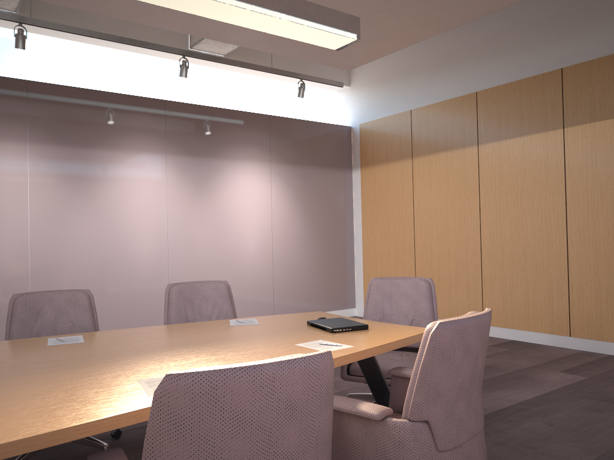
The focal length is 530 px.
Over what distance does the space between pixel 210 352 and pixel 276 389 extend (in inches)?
45.1

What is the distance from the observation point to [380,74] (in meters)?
8.01

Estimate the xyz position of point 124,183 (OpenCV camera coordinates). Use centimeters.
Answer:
(-218, -55, 635)

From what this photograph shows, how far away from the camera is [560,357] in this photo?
17.5 ft

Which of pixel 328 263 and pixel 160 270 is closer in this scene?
pixel 160 270

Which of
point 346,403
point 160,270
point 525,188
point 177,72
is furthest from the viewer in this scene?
point 177,72

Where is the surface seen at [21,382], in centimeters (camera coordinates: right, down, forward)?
(-103, 55, 193)

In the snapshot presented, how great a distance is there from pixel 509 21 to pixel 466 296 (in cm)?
337

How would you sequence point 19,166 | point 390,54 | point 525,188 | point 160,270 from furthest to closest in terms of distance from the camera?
1. point 390,54
2. point 160,270
3. point 525,188
4. point 19,166

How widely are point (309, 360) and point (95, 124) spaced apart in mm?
5630

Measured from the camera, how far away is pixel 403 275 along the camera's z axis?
25.1ft

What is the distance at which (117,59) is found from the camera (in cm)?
667

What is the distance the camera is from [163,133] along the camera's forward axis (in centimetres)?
666

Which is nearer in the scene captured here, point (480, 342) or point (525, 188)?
point (480, 342)

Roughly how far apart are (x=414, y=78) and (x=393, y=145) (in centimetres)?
97

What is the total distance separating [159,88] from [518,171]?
4625mm

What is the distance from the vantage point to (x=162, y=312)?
6587mm

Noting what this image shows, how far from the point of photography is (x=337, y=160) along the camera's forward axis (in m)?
8.35

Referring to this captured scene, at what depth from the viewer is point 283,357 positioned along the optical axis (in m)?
1.37

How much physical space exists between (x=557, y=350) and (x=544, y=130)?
241cm

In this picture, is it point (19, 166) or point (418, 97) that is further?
point (418, 97)

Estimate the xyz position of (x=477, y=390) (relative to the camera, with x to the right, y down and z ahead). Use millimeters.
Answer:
(667, 629, 2078)

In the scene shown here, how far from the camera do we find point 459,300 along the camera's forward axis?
688 cm
